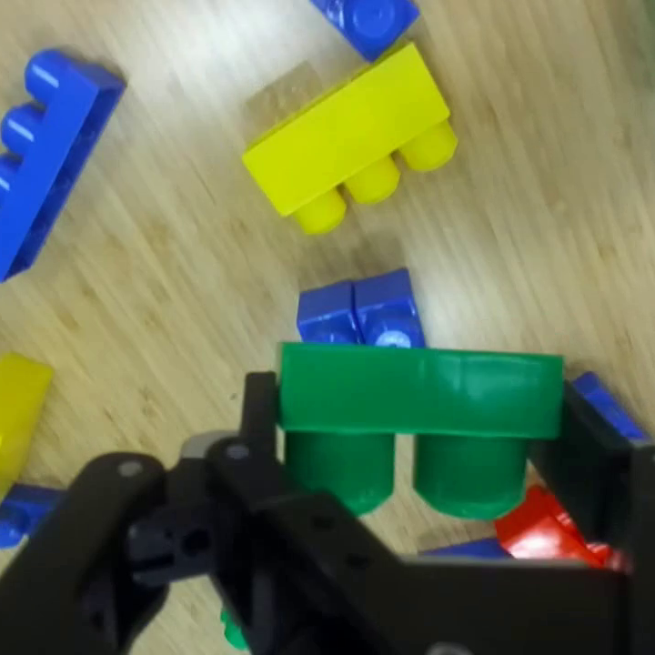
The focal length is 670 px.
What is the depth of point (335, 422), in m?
0.14
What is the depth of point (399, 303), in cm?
34.8
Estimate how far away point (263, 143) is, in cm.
32.1
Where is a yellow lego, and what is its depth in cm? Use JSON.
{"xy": [384, 115], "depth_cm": 31.3}
